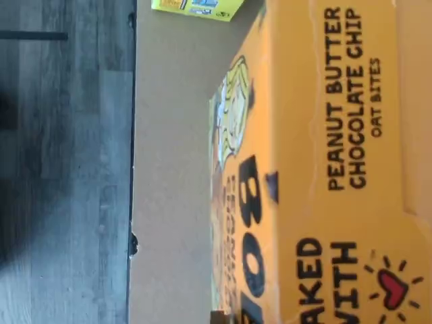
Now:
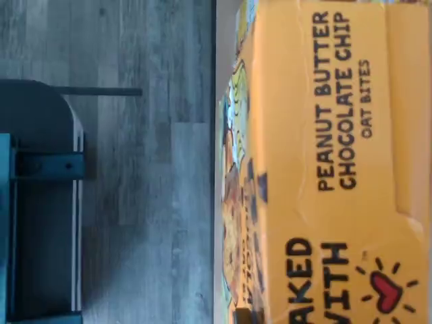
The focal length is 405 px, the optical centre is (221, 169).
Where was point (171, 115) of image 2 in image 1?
[99, 62]
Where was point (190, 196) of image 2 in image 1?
[120, 150]
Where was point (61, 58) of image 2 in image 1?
out of view
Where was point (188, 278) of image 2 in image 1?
[117, 234]
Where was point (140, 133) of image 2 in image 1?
[65, 81]
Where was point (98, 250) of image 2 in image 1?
[20, 204]
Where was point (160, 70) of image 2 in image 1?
[89, 13]
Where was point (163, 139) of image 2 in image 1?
[90, 88]
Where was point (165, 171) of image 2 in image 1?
[92, 123]
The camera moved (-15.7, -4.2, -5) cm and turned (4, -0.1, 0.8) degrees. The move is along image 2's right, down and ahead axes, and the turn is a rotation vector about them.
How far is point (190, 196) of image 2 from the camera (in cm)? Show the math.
Match in image 1: (120, 150)
Lens distortion: small
Corrected for the turn = (120, 150) rotated by (-4, 0.1, -0.8) degrees = (121, 180)
Disparity in x = 121 - 190 = -69 px
Pixels from centre = 121 - 221 = -100 px
Depth = (focal length * move right - pixels from centre * move ahead) / disparity = (405 * (-15.7) - (-100) * (-5)) / (-69) = (-6358.5 - 500) / (-69) = -6858.5 / (-69) = 99.4 cm
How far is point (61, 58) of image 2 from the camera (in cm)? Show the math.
Match in image 1: out of view, so can't triangulate
Depth by eye: about 97.9 cm
